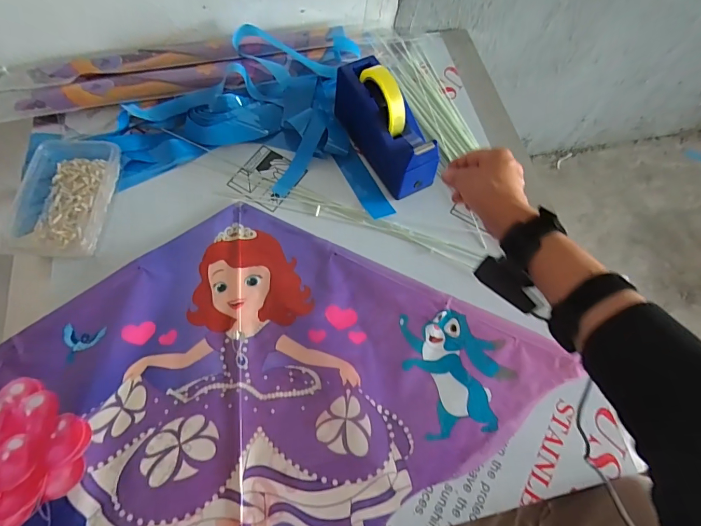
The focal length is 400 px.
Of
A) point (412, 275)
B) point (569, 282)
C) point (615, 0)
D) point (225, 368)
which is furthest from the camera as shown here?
point (615, 0)

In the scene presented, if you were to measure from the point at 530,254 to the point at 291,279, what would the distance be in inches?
12.39

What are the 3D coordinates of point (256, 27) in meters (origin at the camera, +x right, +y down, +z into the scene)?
(-0.162, -0.408, 0.693)

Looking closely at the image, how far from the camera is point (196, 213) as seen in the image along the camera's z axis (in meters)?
0.589

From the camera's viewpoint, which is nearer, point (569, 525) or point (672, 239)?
point (569, 525)

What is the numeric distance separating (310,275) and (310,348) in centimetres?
10.2

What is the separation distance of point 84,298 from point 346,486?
0.408 metres

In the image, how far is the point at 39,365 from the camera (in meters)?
0.495

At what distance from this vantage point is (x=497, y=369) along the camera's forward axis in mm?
516

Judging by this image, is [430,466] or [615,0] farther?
[615,0]

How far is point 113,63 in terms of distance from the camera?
66.9cm

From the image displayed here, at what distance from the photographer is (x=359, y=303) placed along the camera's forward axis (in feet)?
1.789

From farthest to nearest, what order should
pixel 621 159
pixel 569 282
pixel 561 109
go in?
1. pixel 621 159
2. pixel 561 109
3. pixel 569 282

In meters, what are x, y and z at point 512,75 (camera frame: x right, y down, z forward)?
(0.376, -0.436, 0.934)

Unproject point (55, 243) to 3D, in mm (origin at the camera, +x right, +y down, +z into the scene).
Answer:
(-400, -27, 543)

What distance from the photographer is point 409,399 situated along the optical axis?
1.636 ft

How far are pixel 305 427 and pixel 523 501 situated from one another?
0.265m

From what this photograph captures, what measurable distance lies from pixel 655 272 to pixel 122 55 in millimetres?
1364

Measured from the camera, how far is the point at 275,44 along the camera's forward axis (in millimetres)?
668

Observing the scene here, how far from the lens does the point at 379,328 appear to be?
0.534 metres

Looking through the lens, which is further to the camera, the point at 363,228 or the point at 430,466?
the point at 363,228

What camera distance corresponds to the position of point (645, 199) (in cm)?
121.7

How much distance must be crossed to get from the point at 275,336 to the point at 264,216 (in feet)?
0.602
